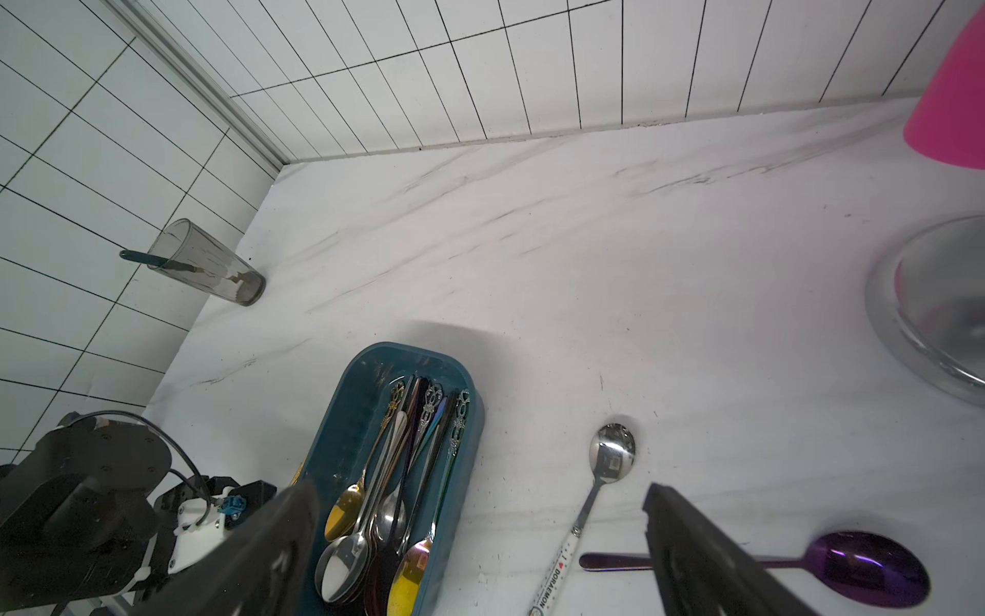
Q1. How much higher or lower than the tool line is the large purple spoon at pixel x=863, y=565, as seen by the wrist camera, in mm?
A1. Down 147 mm

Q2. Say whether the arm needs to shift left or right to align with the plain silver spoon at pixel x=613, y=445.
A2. Right

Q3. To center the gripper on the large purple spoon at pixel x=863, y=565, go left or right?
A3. Right

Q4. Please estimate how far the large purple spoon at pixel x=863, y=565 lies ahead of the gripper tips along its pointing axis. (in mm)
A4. ~67 mm

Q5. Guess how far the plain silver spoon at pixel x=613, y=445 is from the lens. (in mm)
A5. ~294 mm

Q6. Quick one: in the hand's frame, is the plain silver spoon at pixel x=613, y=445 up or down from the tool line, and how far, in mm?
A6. Down 141 mm

